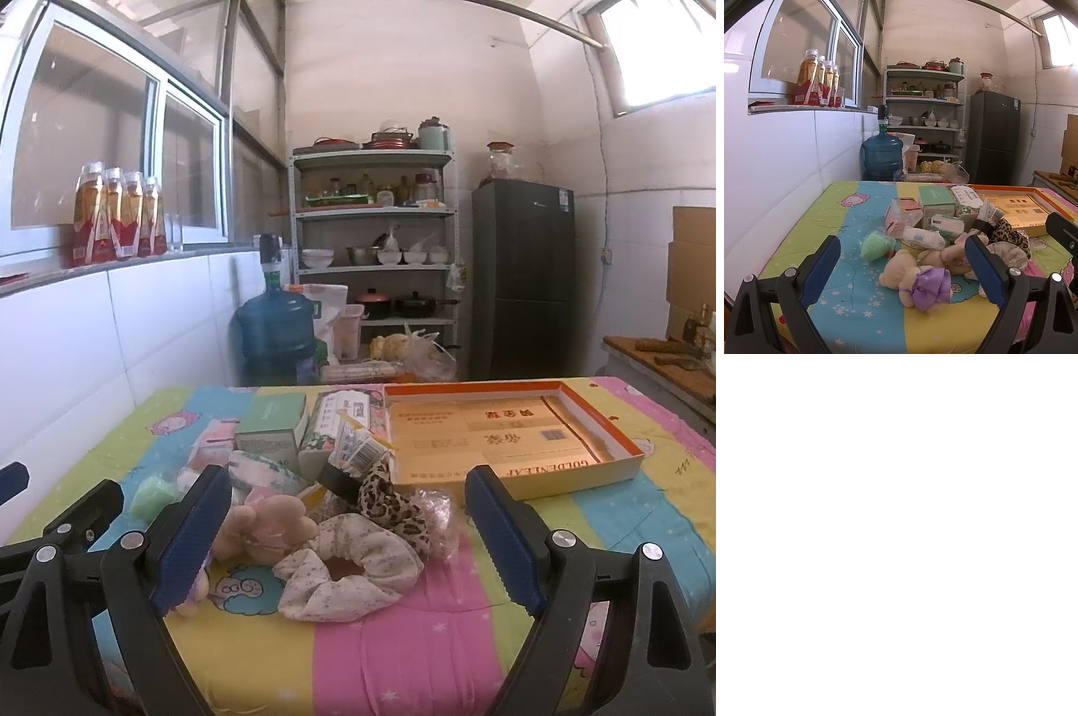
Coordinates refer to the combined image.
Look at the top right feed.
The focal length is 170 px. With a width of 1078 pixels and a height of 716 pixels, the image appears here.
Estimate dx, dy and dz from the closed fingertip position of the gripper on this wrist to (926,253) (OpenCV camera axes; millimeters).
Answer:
(34, 63, 92)

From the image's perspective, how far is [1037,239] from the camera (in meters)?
0.270

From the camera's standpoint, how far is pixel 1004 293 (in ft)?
0.169

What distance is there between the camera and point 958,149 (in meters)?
2.063

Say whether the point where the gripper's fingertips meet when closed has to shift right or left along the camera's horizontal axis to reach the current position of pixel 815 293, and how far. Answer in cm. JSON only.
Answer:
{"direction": "left", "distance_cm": 4.6}

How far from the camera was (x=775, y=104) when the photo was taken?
324mm

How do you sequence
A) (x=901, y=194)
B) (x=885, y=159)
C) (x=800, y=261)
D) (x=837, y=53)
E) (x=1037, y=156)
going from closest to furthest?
(x=800, y=261) → (x=901, y=194) → (x=837, y=53) → (x=885, y=159) → (x=1037, y=156)

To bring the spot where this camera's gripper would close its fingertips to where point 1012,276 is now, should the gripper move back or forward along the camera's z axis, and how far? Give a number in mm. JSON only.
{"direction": "back", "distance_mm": 71}

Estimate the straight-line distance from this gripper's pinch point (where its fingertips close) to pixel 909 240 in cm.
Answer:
11.5

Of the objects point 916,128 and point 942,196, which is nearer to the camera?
point 942,196

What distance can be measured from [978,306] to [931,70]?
2.231 m

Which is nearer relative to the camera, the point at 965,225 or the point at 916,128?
the point at 965,225

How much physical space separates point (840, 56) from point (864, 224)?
38.56 inches

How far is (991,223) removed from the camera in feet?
0.841

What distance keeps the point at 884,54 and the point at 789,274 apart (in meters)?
2.658

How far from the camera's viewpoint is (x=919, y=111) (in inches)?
85.98

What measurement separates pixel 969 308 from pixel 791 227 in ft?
1.284

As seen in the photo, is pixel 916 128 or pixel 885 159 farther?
pixel 916 128

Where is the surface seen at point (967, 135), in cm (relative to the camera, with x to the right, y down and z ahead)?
(95.6, -61.3, 225.2)

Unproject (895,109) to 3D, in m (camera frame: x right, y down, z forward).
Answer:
(-0.079, -0.929, 2.195)

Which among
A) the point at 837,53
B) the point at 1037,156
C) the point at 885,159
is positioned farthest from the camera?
the point at 1037,156

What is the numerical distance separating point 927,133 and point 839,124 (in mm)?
1725

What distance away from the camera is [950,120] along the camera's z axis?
219.6 centimetres

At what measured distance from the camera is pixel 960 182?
1.164 metres

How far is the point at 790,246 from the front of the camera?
0.260m

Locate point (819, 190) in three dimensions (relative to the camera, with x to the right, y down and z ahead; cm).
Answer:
(-25.9, 3.8, 48.7)

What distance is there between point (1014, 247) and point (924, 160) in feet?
6.541
